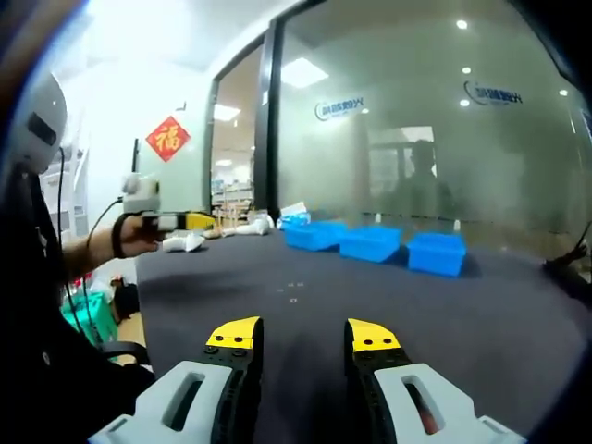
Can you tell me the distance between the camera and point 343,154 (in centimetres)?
73.3

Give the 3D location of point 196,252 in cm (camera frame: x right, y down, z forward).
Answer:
(-29.8, 6.7, 48.0)

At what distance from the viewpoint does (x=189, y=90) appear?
1.317 metres

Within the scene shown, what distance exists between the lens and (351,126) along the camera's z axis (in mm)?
687

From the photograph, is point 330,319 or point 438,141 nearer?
point 330,319

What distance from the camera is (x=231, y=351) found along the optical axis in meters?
0.069

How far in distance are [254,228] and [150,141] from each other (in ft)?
4.845

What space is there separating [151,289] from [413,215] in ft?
2.394

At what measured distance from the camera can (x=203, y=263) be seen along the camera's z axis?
403mm

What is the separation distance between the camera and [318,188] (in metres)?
0.844

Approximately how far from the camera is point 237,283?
1.014 ft

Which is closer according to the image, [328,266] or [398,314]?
[398,314]

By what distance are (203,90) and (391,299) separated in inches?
88.00

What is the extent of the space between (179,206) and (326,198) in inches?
55.50

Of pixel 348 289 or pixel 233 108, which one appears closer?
pixel 348 289

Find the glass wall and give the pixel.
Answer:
[416, 120]

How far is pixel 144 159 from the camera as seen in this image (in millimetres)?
1203

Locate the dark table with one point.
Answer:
(481,314)

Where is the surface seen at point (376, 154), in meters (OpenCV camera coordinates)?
(0.258, -0.271, 0.643)
